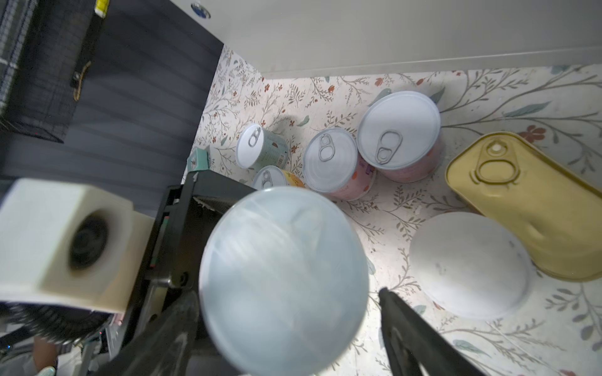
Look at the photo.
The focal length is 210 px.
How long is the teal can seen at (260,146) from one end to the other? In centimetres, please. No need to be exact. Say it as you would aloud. ten centimetres
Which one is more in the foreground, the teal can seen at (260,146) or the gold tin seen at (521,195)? the gold tin
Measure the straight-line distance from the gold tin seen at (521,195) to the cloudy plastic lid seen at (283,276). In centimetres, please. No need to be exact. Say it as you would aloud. eighteen centimetres
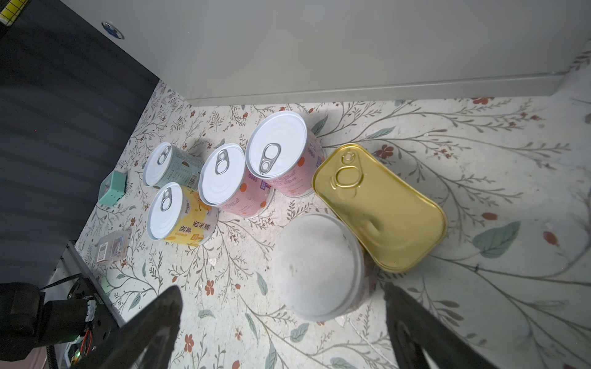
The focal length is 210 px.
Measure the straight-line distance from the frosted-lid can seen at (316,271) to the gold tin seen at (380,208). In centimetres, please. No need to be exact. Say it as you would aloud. seven centimetres
